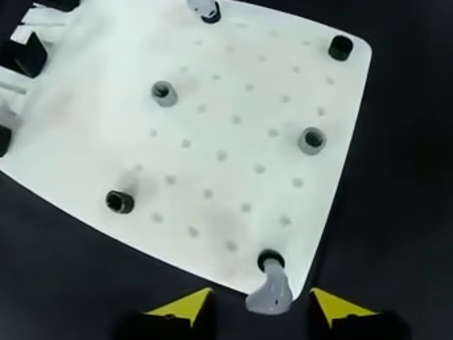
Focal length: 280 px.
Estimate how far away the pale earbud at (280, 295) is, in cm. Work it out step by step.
Real span ≈ 1.3 cm
Opposite edges: (261, 285), (292, 301)
Apparent span = sqrt((292 - 261)^2 + (301 - 285)^2) = 35 px
Depth = focal length * real span / apparent span = 280 * 1.3 / 35 = 10.4 cm
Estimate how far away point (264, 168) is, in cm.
13.8
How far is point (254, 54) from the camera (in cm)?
14.4
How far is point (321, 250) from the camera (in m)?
0.141
